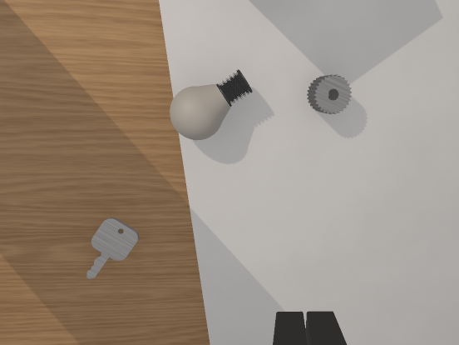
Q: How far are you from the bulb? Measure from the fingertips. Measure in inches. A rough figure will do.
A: 6 inches.
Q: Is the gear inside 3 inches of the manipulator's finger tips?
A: Nope.
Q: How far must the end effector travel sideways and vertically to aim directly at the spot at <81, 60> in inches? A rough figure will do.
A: 5 inches left; 2 inches up.
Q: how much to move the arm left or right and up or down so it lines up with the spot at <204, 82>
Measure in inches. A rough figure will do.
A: 2 inches left; 1 inch up.
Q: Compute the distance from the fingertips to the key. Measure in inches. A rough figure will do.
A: 8 inches.
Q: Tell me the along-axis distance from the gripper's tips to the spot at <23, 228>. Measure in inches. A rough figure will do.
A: 6 inches.
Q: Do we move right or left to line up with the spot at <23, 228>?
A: Left.
